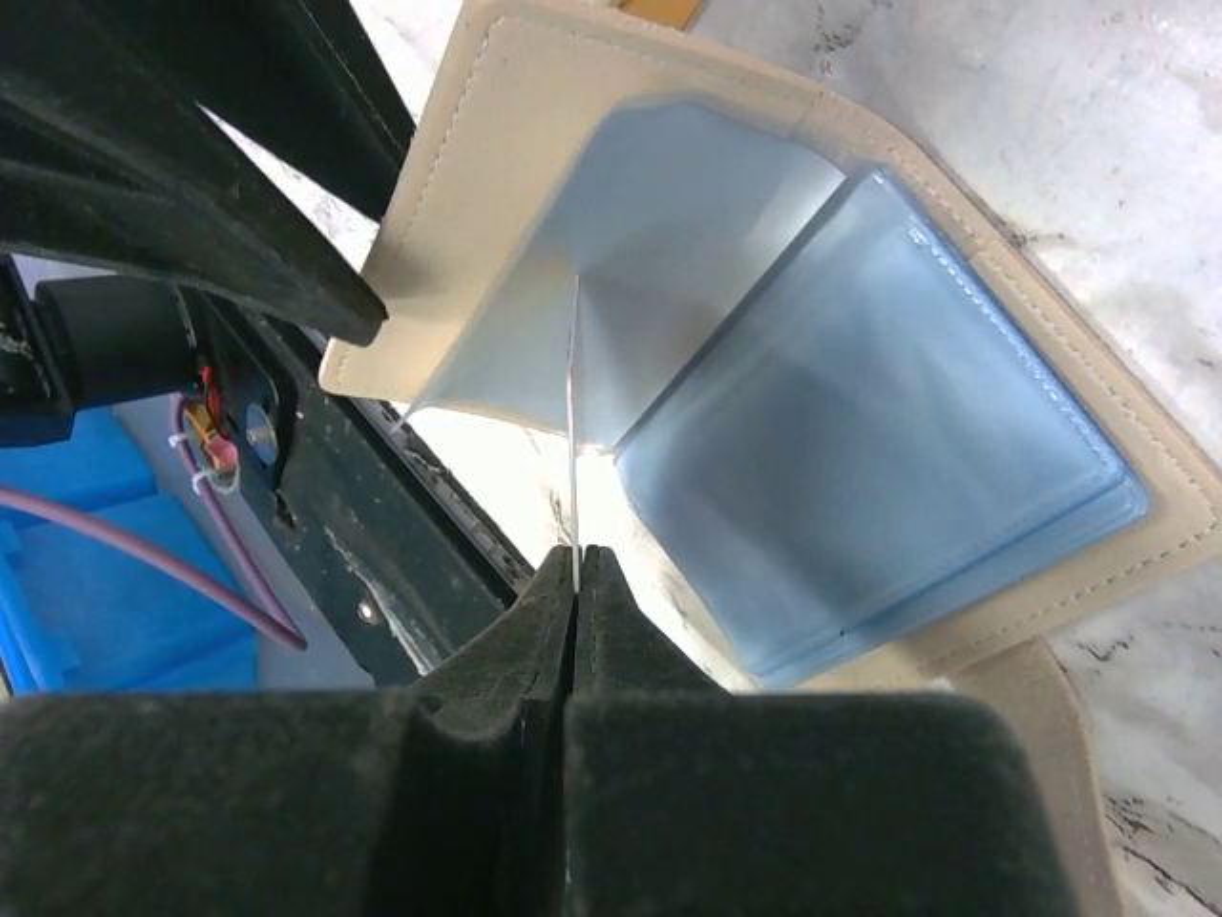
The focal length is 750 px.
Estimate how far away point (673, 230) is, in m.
0.134
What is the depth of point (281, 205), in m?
0.102
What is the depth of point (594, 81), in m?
0.106
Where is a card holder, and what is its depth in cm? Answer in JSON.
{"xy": [867, 457], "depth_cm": 14.0}
